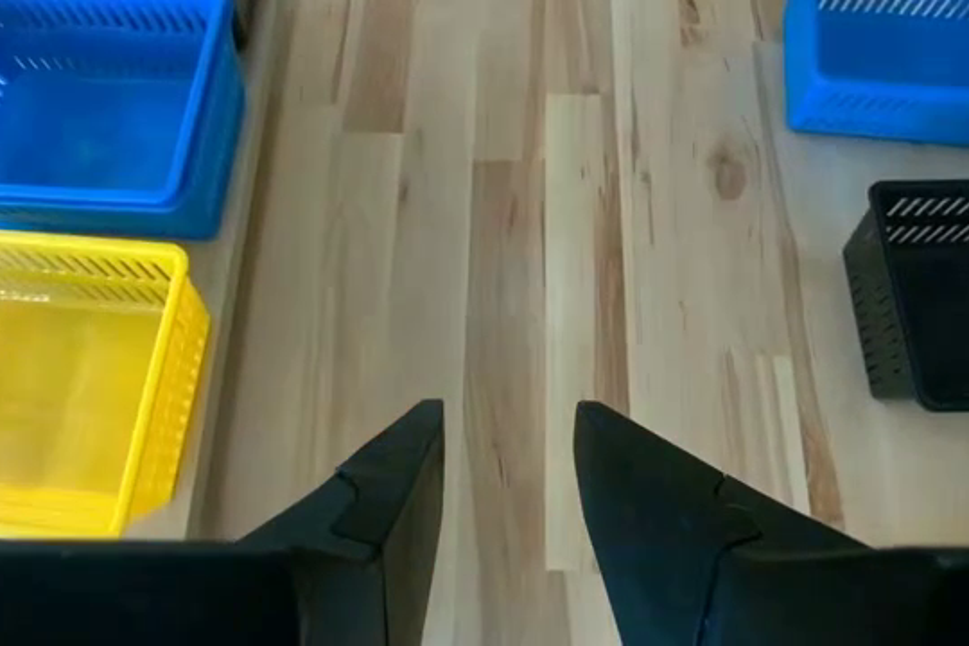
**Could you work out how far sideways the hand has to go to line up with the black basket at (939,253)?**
right 0.259 m

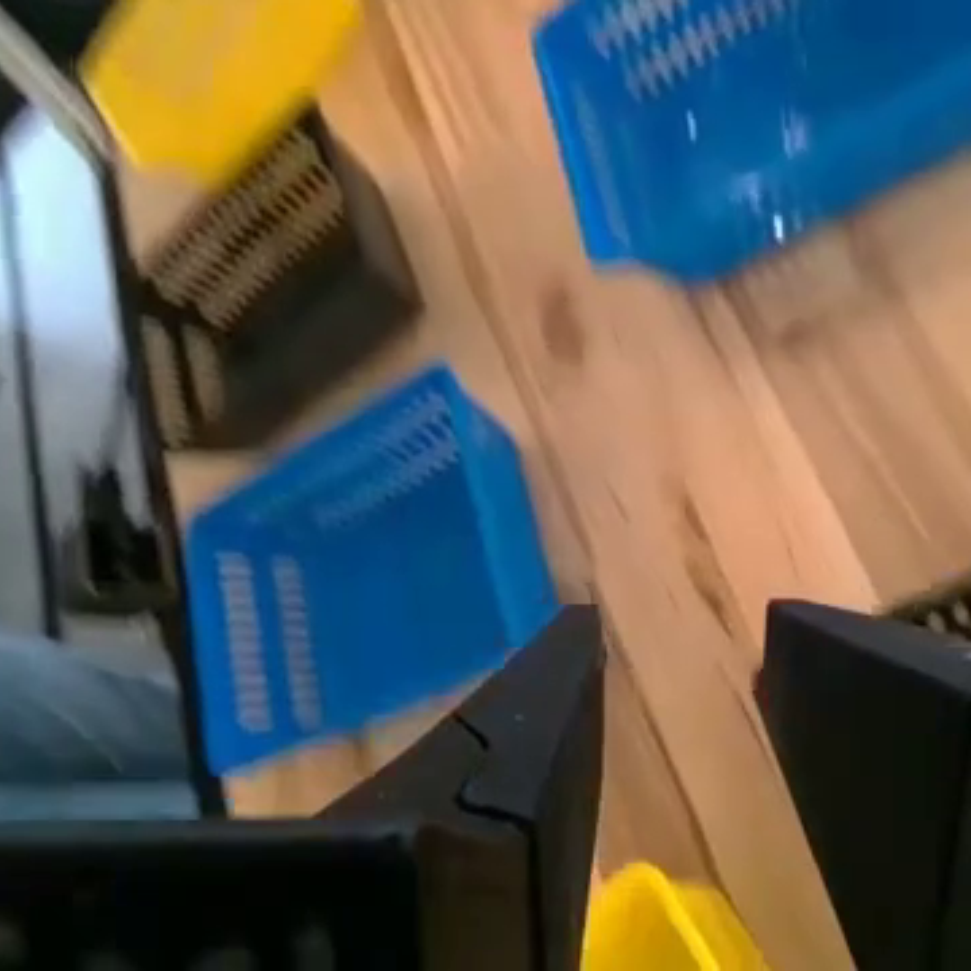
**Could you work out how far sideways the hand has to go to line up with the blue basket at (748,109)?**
right 0.043 m

